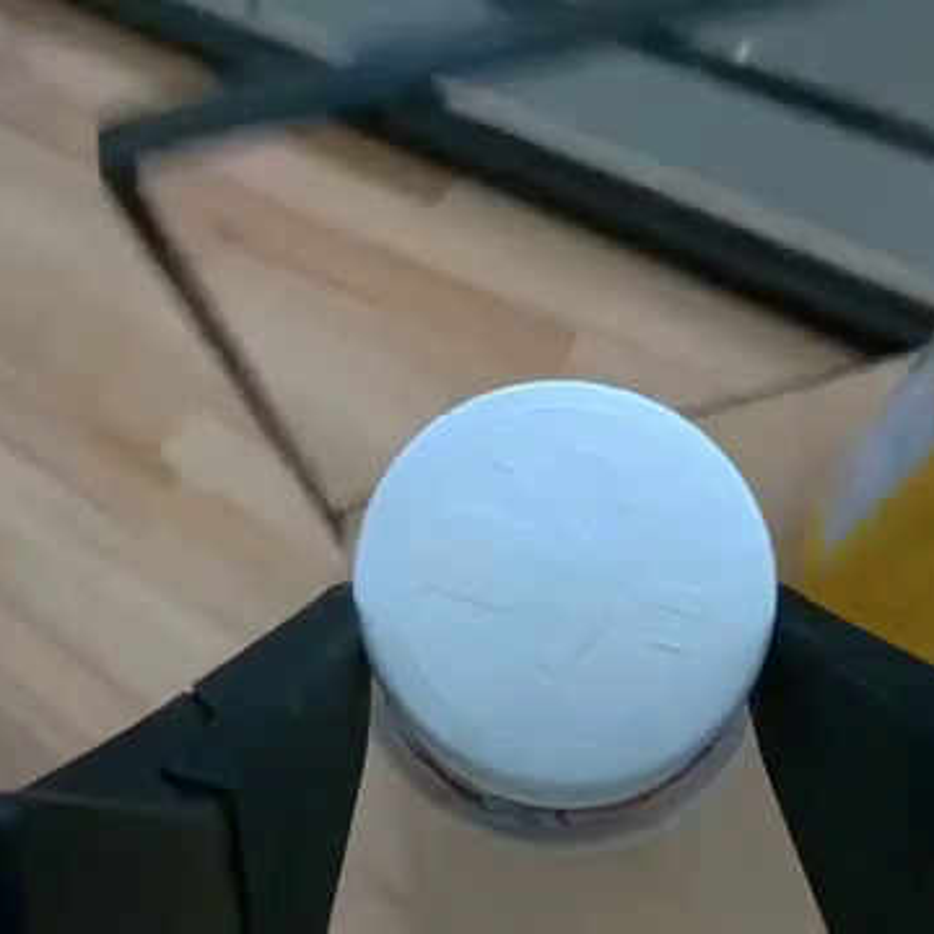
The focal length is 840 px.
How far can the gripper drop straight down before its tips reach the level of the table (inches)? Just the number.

5.9

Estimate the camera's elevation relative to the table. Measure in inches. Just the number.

10.1

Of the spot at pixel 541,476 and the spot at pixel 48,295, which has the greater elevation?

spot at pixel 541,476

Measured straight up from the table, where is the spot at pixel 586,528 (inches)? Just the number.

6.5

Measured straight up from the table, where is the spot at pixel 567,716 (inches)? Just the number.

6.4

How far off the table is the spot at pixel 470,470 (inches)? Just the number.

6.5

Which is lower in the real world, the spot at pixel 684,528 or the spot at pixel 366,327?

spot at pixel 366,327

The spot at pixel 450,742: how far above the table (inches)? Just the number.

6.4

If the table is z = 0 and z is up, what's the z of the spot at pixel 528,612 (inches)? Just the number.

6.4

